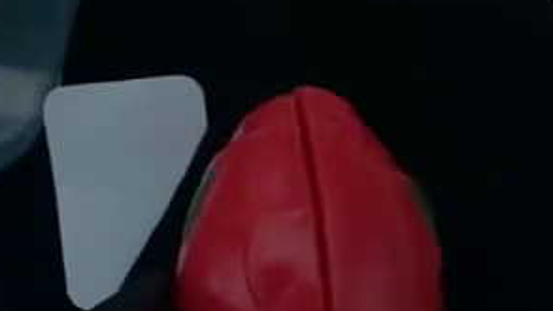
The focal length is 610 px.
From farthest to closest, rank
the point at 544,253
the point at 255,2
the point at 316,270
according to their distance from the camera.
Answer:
1. the point at 255,2
2. the point at 544,253
3. the point at 316,270

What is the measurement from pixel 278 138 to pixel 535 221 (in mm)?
61

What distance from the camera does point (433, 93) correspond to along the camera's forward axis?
13.6 centimetres

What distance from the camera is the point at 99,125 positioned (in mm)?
134

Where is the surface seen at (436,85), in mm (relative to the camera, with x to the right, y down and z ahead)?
(36, -15, 137)

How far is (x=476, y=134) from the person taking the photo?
0.13 m

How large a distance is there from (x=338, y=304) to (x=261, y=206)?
0.02 metres

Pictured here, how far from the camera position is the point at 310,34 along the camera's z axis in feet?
0.47

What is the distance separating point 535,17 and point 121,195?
0.327 ft

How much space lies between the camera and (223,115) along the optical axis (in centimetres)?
14.2

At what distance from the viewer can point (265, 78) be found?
143mm

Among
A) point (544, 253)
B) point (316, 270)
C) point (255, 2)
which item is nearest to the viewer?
point (316, 270)

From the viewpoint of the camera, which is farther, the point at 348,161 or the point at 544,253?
the point at 544,253

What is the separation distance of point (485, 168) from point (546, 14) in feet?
0.12

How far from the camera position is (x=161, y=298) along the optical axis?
0.10 meters

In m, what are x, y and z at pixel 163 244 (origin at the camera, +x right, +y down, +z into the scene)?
(-0.025, 0.020, 0.133)

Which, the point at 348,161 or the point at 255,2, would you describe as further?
the point at 255,2

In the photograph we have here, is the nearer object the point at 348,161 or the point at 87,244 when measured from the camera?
the point at 348,161

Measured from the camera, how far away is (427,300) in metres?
0.09

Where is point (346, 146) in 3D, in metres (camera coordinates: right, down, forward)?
(0.011, -0.001, 0.099)

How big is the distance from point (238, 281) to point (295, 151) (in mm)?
22

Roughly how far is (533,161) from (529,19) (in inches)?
1.27

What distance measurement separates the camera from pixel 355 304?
0.285 feet
